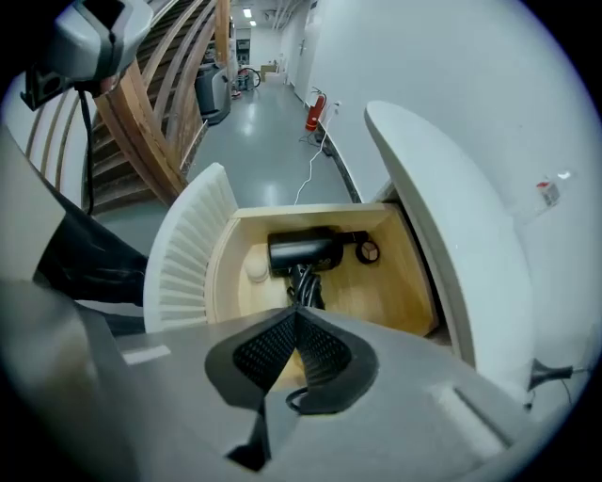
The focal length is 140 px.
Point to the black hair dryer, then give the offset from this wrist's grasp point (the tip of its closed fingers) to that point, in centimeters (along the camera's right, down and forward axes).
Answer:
(303, 250), offset (1.5, -3.3, 10.7)

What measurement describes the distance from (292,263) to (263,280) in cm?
7.1

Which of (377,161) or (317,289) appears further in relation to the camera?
(377,161)

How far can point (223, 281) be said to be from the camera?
170mm

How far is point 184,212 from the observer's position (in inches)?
4.21

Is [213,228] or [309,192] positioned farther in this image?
[309,192]

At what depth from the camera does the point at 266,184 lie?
1.054m

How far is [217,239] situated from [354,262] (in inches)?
10.12

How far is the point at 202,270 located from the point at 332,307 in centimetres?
22.3

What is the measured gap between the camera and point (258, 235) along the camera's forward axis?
0.233m

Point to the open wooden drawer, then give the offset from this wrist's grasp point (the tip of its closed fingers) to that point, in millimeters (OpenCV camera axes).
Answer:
[399, 283], offset (201, 35, 125)

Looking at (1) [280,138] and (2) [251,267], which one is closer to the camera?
(2) [251,267]

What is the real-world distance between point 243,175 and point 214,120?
1.063 metres

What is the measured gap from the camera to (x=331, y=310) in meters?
0.244

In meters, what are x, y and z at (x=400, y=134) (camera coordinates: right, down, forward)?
(0.080, -0.081, 0.082)

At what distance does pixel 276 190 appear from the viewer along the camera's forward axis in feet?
3.421

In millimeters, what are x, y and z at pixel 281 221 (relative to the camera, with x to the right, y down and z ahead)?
(-25, -24, 211)

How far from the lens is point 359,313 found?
0.244 metres

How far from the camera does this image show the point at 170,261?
0.094 m
